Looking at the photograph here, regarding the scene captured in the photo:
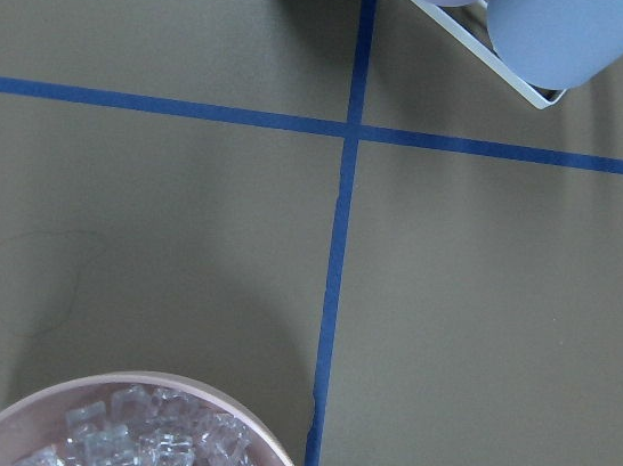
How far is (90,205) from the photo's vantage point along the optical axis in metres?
0.347

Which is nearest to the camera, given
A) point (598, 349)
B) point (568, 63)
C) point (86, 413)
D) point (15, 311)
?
point (568, 63)

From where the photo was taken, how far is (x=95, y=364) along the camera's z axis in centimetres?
34.7

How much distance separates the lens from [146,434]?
0.317 m

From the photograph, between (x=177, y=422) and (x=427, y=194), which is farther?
(x=427, y=194)

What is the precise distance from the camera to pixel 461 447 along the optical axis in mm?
364

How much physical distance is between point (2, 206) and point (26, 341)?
0.090 meters

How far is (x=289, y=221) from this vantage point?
13.98 inches

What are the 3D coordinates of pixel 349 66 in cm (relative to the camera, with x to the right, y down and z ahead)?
(2.6, -11.3, 35.7)

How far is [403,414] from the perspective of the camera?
361mm

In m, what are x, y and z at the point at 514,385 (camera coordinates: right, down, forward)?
(0.140, 0.106, 0.366)

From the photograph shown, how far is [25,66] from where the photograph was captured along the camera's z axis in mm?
344

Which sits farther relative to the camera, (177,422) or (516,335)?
(516,335)

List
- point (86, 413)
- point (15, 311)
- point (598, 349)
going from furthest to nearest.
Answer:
1. point (598, 349)
2. point (15, 311)
3. point (86, 413)

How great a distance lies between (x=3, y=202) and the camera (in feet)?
1.127

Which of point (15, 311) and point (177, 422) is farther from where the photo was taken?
point (15, 311)

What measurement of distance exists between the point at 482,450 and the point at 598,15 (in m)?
0.279

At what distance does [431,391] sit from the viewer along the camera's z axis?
1.188 feet

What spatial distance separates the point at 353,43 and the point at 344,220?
0.120m

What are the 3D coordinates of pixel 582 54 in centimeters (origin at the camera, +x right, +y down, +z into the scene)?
(13.7, -9.0, 26.7)

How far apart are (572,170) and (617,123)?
0.046 meters

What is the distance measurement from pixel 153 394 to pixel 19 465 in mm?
83

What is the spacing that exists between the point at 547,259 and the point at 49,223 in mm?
337
